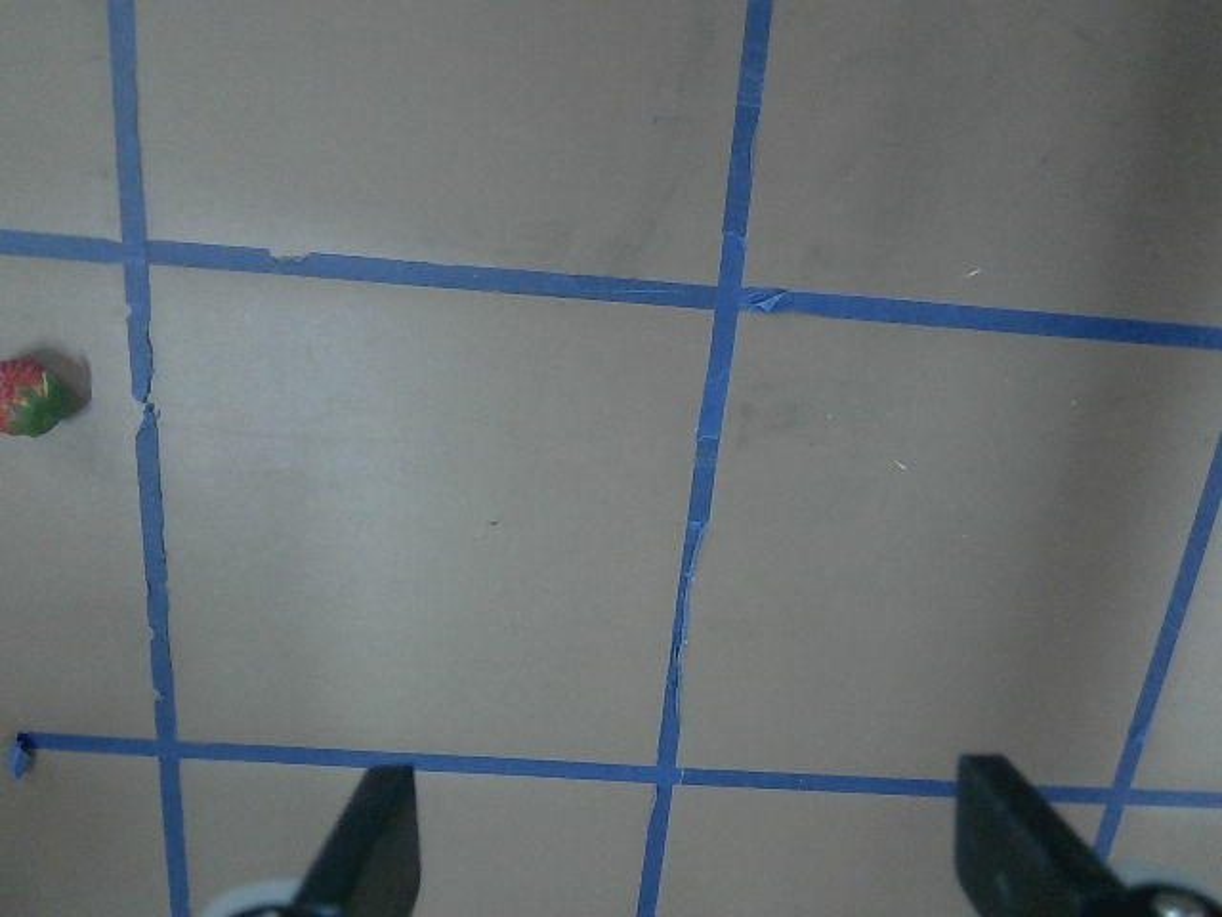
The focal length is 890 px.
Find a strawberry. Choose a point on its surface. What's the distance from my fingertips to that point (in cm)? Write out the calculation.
Where the fingertips would meet: pixel (681, 781), depth ≈ 16.0 cm
Strawberry: pixel (35, 400), depth ≈ 35.1 cm
Ahead = object depth - fingertip depth = 35.1 - 16.0 = 19.1 cm
Right of the fingertips ≈ -24.2 cm
Down from the fingertips ≈ -8.2 cm
Distance = √(ahead² + right² + down²) = √(19.1² + (-24.2)² + (-8.2)²) = 31.9 cm
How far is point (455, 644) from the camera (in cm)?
41.7
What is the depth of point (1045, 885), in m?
0.114
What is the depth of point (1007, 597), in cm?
42.0
